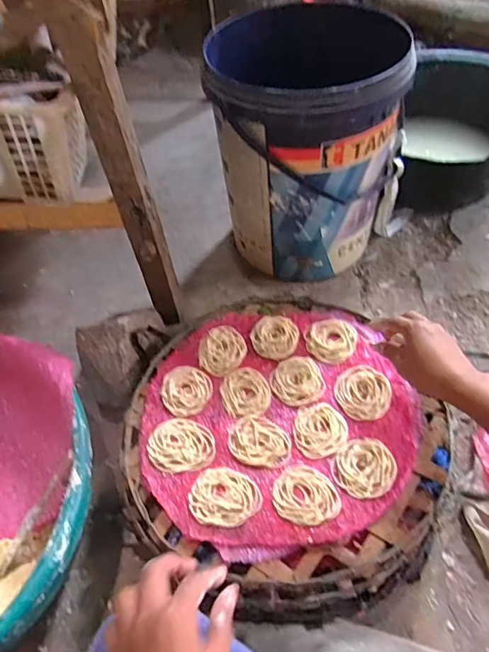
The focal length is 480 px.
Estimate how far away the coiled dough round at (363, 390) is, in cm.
62.7
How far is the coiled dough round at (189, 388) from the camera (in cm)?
65.3
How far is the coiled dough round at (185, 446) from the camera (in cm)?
60.0
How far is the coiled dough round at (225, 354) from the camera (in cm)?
69.0
